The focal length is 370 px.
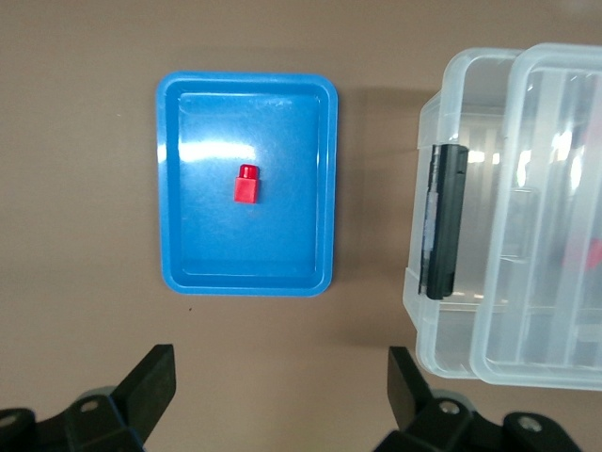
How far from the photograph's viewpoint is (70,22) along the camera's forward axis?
1.750ft

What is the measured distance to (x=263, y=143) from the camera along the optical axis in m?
0.564

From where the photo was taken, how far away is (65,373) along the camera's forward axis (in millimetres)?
616

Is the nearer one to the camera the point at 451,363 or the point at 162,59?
the point at 451,363

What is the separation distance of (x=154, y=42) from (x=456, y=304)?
2.070ft

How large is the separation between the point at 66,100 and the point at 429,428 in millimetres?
652

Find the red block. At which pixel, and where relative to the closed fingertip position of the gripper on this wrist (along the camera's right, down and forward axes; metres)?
[247, 184], offset (-0.072, -0.130, 0.374)

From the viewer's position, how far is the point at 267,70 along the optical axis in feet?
1.802

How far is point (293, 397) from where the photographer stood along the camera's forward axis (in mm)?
632

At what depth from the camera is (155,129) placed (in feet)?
1.833

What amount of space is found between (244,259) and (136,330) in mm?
220

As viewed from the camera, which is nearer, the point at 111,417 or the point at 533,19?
the point at 111,417

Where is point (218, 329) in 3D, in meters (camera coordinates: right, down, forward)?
(-0.143, 0.166, 0.610)

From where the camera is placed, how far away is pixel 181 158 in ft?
1.850

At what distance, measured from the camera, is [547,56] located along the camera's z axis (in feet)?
1.265

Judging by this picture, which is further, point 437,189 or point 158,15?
point 158,15

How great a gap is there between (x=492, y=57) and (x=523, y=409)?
0.599m

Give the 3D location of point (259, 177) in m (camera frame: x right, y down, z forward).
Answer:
(-0.070, -0.082, 0.571)
